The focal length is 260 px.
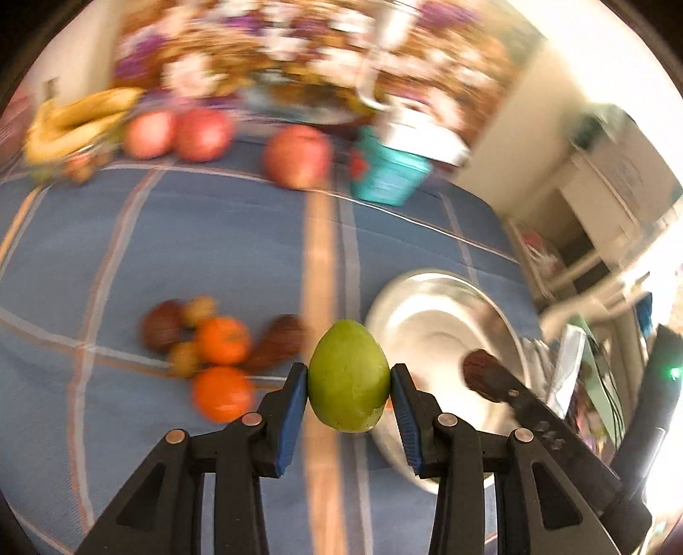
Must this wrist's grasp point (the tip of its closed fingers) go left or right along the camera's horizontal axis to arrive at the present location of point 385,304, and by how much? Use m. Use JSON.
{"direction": "right", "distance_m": 0.034}

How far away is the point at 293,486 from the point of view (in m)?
0.15

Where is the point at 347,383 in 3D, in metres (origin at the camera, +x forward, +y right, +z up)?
(0.100, 0.001, -0.033)

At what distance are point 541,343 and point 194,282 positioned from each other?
0.46 m

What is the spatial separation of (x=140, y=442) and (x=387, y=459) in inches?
7.67

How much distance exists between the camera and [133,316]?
157 millimetres

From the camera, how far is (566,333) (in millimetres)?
255

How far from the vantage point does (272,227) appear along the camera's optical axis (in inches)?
9.48

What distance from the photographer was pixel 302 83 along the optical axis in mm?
241

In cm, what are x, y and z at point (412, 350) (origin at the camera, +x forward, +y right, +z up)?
(24.7, 6.5, -4.9)

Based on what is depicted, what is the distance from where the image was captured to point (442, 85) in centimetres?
24.7

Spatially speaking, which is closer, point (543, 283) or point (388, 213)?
point (388, 213)

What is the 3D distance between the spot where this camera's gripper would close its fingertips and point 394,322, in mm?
125

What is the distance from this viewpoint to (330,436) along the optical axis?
0.18 metres

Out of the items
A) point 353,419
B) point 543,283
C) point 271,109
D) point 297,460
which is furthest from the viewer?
point 543,283

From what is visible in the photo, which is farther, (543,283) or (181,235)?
(543,283)

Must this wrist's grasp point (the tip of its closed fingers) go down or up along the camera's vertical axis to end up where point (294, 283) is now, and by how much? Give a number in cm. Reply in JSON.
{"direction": "up", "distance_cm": 4.9}

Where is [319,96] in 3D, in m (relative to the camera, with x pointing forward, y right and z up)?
(0.260, -0.033, 0.260)

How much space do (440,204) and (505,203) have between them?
0.24m

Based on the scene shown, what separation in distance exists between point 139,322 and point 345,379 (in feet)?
0.56

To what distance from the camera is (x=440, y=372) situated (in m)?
0.25

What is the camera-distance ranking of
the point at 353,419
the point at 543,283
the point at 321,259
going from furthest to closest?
the point at 543,283 > the point at 321,259 > the point at 353,419

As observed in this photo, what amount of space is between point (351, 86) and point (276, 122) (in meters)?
0.11

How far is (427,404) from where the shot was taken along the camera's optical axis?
0.274 ft

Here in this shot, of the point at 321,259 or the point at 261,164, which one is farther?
the point at 261,164

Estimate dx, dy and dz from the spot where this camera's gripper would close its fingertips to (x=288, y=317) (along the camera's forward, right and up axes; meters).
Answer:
(0.059, -0.042, 0.022)

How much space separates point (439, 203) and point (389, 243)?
6.93 inches
